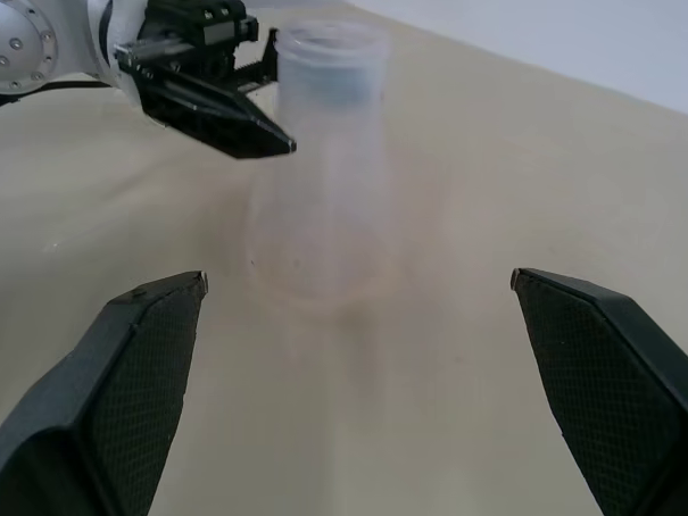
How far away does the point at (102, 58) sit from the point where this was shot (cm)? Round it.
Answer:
24 centimetres
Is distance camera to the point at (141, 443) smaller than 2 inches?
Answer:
no
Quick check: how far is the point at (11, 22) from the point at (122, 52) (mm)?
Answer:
72 millimetres
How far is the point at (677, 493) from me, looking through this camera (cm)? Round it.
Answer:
6 centimetres
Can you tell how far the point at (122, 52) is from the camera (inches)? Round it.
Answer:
8 inches
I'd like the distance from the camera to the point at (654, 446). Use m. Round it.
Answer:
0.06 metres
